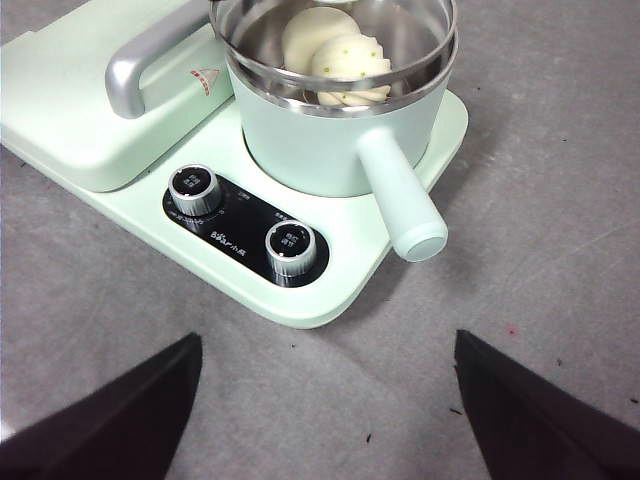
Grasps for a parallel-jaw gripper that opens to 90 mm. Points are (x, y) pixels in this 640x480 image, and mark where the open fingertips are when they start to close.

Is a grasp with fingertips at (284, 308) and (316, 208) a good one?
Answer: No

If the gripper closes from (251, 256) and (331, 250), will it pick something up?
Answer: Yes

